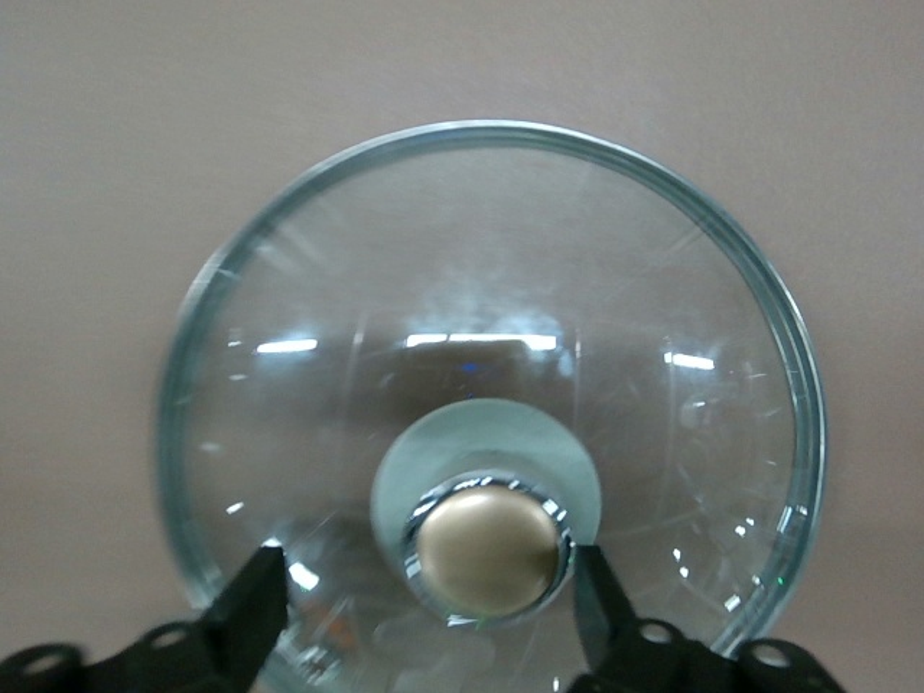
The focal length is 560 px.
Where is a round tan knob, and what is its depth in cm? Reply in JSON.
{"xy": [488, 540], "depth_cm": 13.8}
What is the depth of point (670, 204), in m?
0.195
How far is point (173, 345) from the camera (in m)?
0.203
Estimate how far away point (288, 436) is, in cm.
20.7
